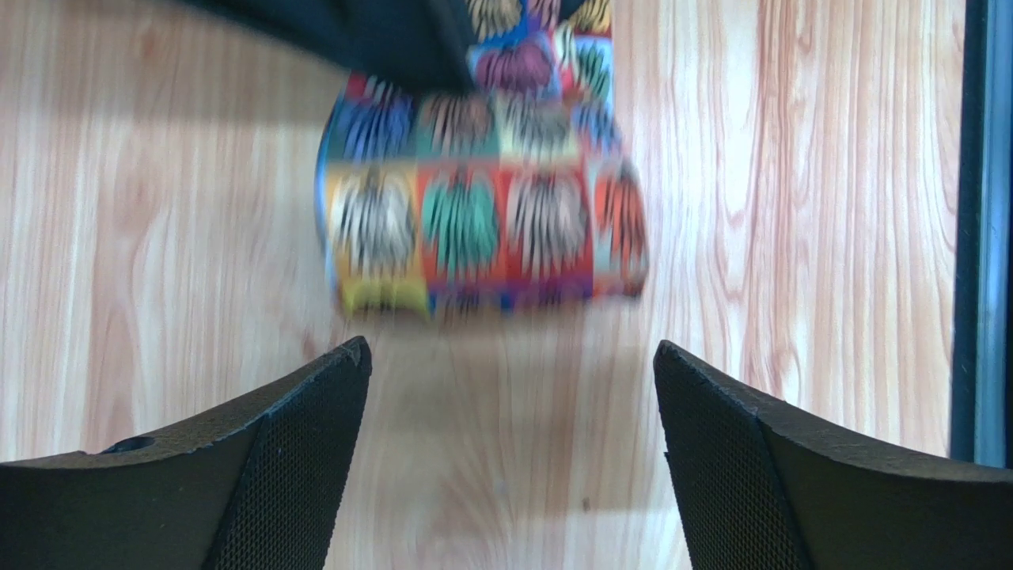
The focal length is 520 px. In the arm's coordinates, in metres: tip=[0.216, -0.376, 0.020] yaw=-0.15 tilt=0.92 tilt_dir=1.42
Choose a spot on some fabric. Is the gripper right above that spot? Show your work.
Fabric: pixel (479, 204)
Spot straight below the gripper: (510, 352)
Gap right in the picture: about -0.009 m
Gap up in the picture: about 0.038 m
Picture right, in the arm's axes = (cos(yaw), sin(yaw)) = (cos(-0.15), sin(-0.15)) = (0.989, -0.149)
Picture up, in the arm's axes = (-sin(yaw), cos(yaw)) = (0.149, 0.989)
Move = gap right * picture right + gap up * picture up = -0.009 * (0.989, -0.149) + 0.038 * (0.149, 0.989) = (-0.003, 0.039) m
Goal = tip + move = (0.216, -0.376) + (-0.003, 0.039) = (0.213, -0.337) m
Length of the move = sqrt((-0.003)^2 + 0.039^2) = 0.039 m
Lined up (within 0.02 m)? 0.039 >= 0.02, so no
